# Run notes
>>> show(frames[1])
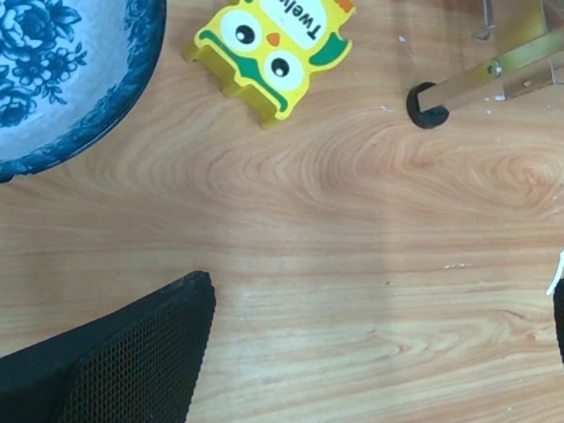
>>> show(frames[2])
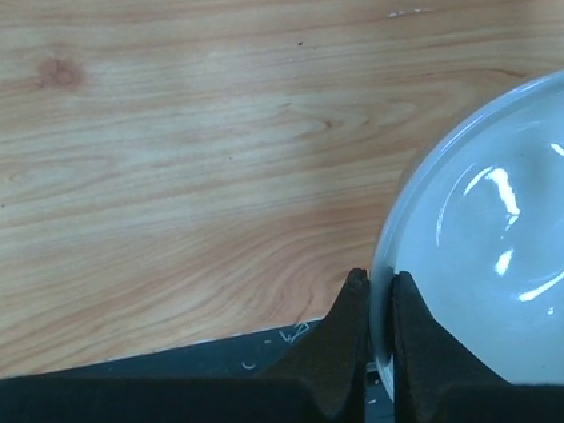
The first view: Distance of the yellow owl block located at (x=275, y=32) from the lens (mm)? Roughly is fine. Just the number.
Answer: 244
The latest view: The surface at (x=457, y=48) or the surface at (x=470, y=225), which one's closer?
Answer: surface at (x=470, y=225)
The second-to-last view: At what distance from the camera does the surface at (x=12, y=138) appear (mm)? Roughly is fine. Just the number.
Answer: 201
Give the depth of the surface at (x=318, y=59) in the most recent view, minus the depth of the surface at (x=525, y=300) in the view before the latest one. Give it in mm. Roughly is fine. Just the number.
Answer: -82
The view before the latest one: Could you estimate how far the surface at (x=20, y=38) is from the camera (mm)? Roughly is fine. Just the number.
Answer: 216
